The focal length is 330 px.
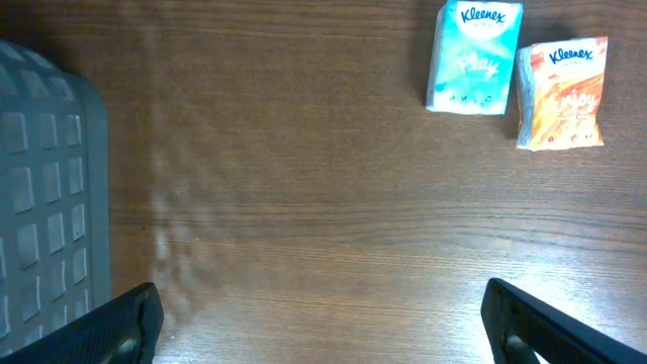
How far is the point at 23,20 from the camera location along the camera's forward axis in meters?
0.279

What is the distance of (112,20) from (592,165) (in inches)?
16.30

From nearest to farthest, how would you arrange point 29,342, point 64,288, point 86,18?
point 29,342
point 64,288
point 86,18

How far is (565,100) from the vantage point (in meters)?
0.224

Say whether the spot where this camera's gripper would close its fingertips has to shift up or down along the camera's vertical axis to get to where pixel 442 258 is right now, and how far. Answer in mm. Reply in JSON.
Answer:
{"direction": "down", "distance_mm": 32}

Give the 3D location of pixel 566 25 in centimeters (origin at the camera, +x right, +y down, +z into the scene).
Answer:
(18.3, -11.9, 24.6)

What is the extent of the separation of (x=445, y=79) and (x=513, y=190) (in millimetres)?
113

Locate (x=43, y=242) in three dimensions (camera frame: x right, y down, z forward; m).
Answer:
(-0.195, 0.041, 0.225)

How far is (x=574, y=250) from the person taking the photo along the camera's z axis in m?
0.276

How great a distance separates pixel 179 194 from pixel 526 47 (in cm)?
31.3

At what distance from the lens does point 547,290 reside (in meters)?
0.285

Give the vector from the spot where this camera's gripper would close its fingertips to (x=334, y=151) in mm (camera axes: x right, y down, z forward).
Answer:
(9, -61, 183)

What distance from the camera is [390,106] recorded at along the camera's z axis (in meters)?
0.268

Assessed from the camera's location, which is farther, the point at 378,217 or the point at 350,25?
the point at 378,217

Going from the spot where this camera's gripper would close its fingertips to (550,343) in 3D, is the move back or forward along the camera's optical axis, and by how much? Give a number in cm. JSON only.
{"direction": "back", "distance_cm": 2.7}

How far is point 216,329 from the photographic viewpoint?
0.319 metres

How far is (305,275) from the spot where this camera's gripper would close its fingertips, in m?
0.212

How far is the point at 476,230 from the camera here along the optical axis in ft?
0.919

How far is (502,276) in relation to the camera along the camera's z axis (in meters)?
0.286

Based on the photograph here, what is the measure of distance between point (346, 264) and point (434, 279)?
79mm

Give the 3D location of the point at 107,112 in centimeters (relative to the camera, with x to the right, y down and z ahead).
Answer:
(-19.2, -6.2, 28.8)

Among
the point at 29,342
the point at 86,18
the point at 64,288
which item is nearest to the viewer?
the point at 29,342

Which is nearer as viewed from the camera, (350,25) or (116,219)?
(350,25)

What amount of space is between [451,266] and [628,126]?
0.176 m

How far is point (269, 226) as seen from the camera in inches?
11.62

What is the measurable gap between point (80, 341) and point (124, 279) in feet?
0.976
